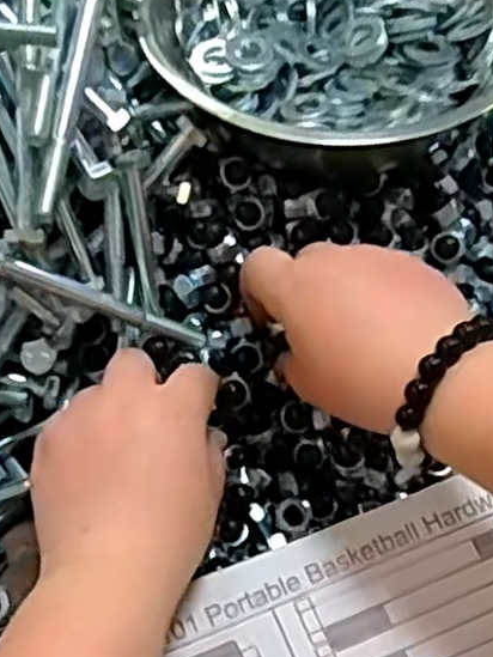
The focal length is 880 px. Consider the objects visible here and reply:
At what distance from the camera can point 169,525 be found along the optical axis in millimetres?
320

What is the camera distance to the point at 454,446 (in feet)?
0.978

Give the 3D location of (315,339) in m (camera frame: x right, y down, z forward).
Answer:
(0.026, 0.005, 0.336)

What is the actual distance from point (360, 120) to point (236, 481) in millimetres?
175

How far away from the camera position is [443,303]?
34.2 cm

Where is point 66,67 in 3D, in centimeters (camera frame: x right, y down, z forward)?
(-7.5, -10.6, 37.9)

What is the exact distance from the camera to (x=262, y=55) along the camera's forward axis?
1.403ft

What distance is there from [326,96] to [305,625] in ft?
0.796

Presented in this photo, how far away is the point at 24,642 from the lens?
0.269 m

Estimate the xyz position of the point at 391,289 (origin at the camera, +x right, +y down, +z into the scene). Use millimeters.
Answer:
(57, -15, 349)

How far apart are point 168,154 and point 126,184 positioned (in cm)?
2.6

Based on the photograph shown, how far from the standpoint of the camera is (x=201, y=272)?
0.419 m

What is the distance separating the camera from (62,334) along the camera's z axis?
1.311ft

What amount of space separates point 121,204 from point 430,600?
22.0cm

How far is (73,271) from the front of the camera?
40.8 cm

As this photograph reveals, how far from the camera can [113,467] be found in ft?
1.062

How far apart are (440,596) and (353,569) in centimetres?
3.8
